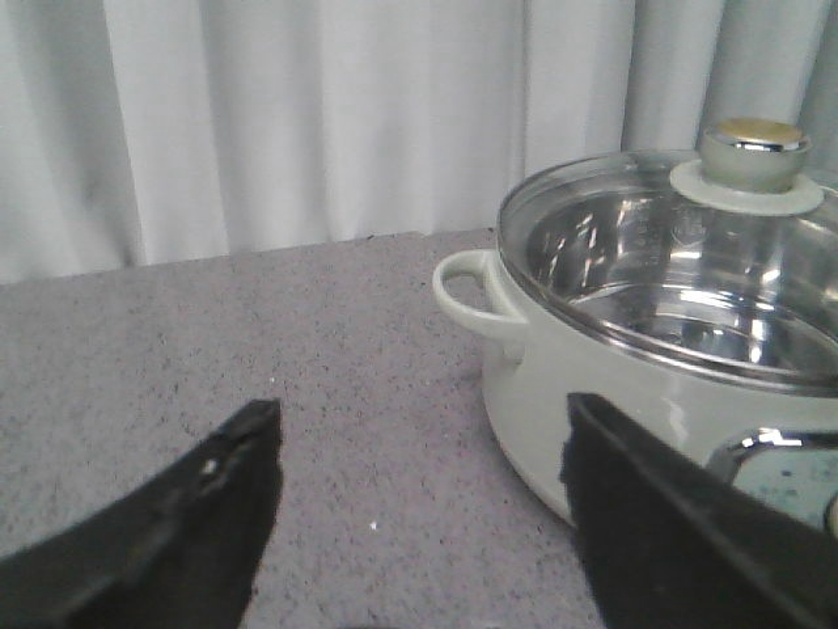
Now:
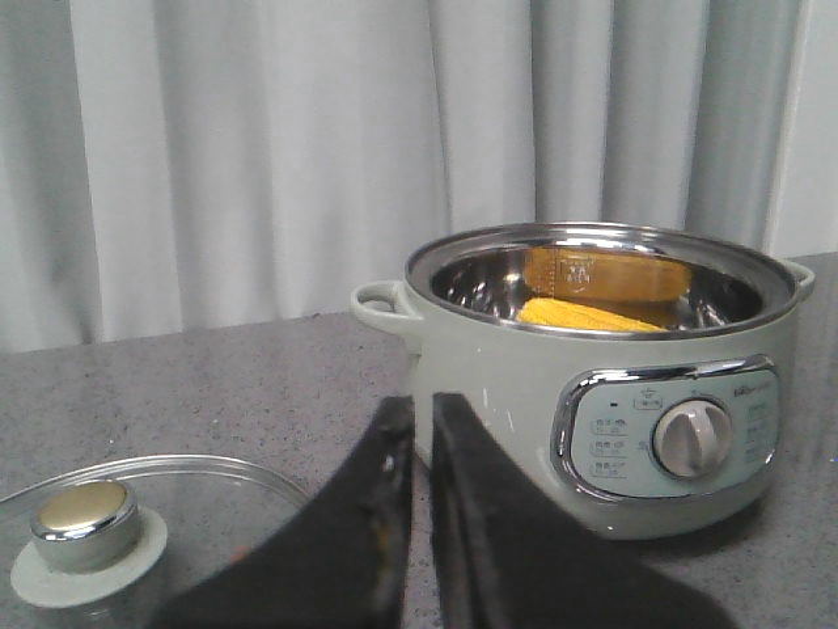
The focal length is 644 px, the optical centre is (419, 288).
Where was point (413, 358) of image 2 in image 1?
[510, 364]
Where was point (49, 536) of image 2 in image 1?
hidden
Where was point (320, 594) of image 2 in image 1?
on the gripper
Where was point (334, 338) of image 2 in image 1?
[394, 270]
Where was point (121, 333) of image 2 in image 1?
[163, 255]
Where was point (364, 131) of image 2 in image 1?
[432, 22]
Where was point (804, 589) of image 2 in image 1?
out of view
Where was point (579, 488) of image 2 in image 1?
hidden
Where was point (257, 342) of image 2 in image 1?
[310, 272]
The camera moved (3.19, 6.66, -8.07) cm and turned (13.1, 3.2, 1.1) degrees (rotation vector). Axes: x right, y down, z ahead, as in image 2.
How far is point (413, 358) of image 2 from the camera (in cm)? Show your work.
In image 1: (510, 364)
Lens distortion: small
Corrected for the turn = (510, 364) rotated by (-13.1, -3.2, -1.1) degrees = (480, 518)
Disparity in y = 518 - 358 = 160 px
Pixels from centre = 518 - 288 = 230 px
Depth = (focal length * move down - pixels from centre * move ahead) / disparity = (644 * 6.66 - 230 * (-8.07)) / 160 = (4289.04 - (-1856.1)) / 160 = 6145.14 / 160 = 38.4 cm
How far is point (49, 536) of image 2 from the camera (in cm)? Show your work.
In image 1: hidden, so can't triangulate
Depth by eye: about 29.9 cm
